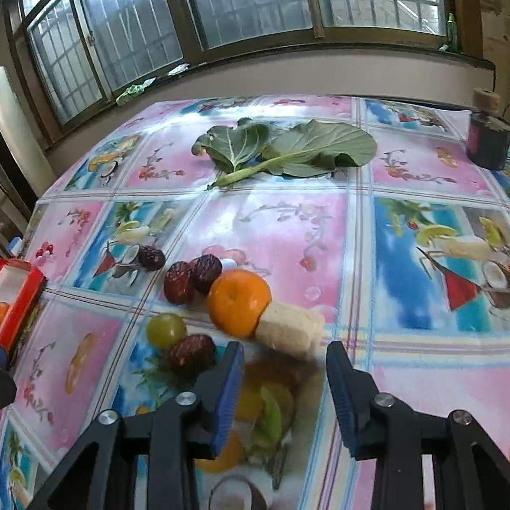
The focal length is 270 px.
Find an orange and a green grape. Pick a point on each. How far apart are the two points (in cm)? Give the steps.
Orange: pixel (239, 297), depth ≈ 13.1 cm
Green grape: pixel (167, 329), depth ≈ 14.1 cm
Gap in the image plane ≈ 4.9 cm
Depth gap = 14.1 - 13.1 = 1.0 cm
Distance = √(gap in the image plane² + depth gap²) = √(4.9² + 1.0²) = 5.0 cm
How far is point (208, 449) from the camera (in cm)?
6.5
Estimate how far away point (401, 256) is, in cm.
16.6
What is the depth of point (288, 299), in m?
0.162
